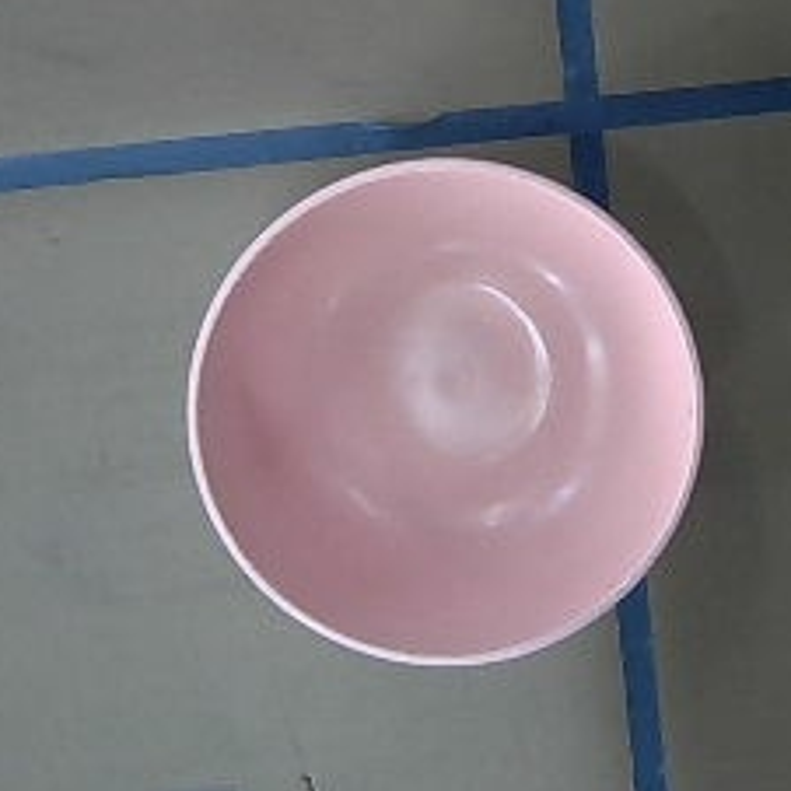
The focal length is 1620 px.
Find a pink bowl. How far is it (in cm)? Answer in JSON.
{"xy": [446, 372], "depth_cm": 46.5}
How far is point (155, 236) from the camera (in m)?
0.468
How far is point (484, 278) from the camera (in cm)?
46.1
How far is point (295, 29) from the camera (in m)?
0.462
